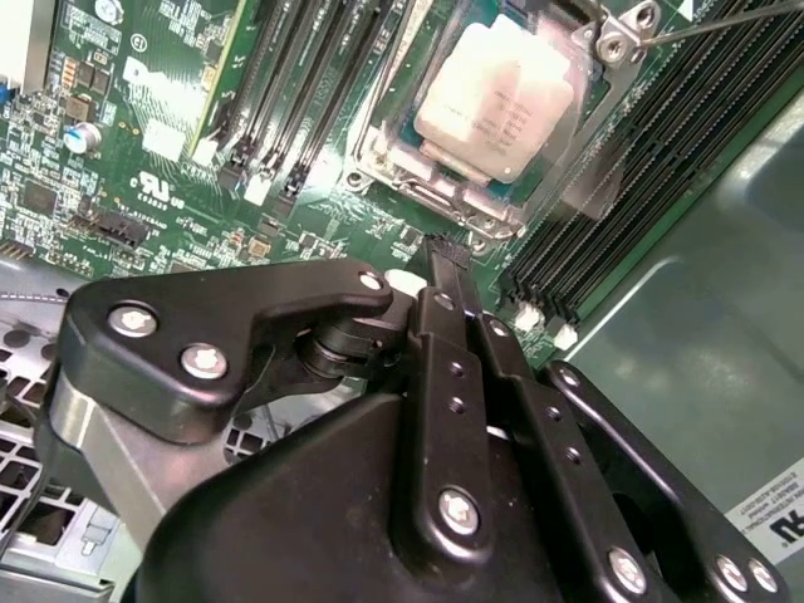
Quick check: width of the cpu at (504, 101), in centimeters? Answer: 4.3 centimeters
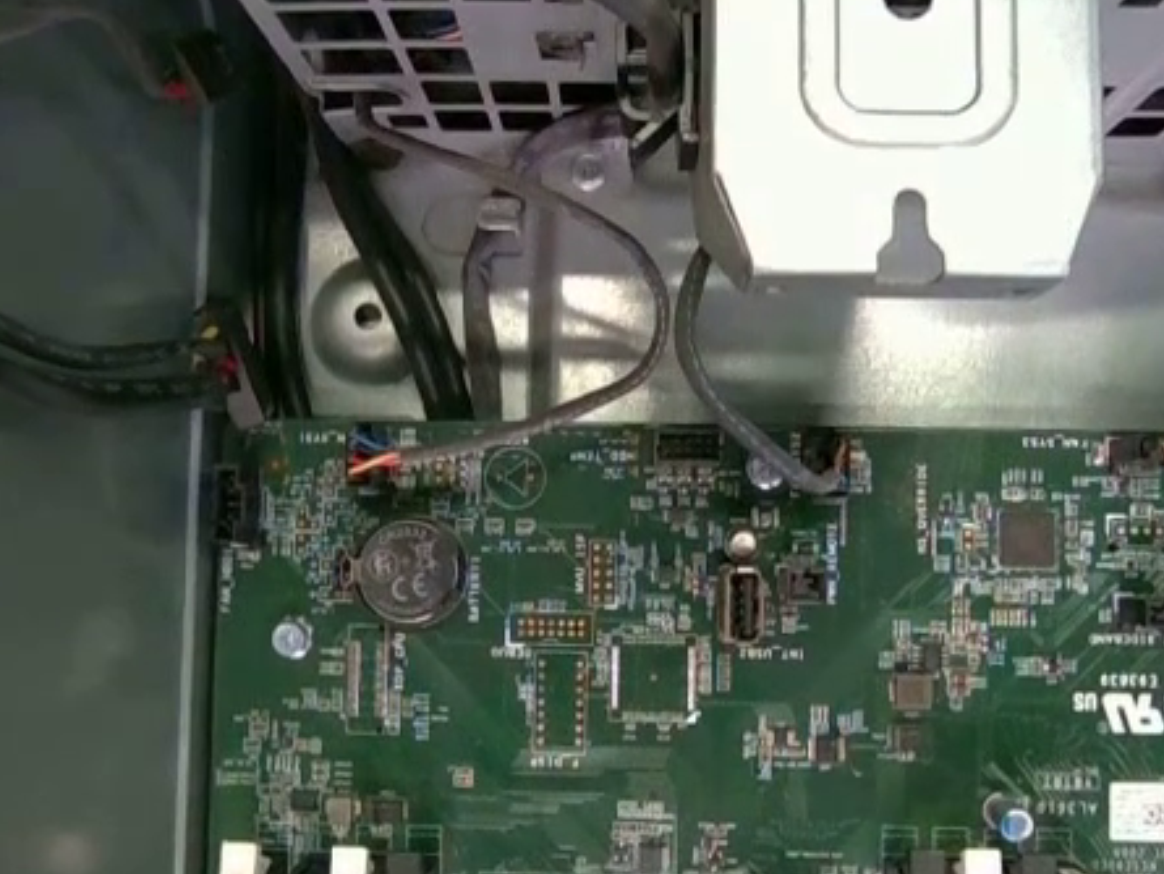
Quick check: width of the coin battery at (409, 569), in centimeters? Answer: 2.2 centimeters
